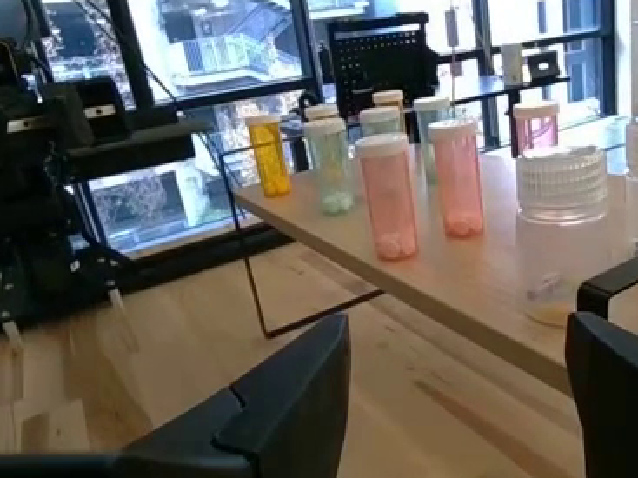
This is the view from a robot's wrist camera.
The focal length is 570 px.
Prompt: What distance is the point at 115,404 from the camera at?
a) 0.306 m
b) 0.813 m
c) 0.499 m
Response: c

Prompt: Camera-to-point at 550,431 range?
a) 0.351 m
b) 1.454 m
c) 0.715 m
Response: a

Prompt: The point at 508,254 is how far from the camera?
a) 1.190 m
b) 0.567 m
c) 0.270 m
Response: c

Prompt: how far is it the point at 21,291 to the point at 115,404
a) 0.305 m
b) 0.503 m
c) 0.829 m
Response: a

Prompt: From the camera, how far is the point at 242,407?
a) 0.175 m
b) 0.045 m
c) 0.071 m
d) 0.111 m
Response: c

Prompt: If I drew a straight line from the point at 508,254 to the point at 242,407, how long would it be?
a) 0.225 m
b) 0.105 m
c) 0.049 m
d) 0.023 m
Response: a

